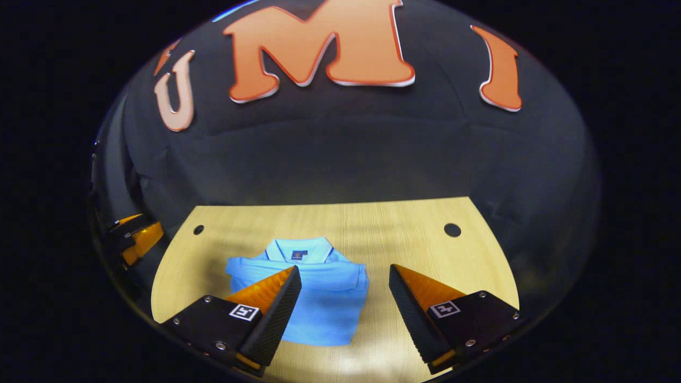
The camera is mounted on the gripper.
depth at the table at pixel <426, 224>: 44.9 cm
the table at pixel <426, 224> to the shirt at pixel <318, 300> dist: 36.7 cm
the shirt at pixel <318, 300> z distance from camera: 28.1 cm
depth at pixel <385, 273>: 33.4 cm
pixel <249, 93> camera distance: 25.8 cm
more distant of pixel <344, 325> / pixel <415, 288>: pixel <344, 325>
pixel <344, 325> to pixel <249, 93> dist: 54.6 cm
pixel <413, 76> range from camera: 23.0 cm
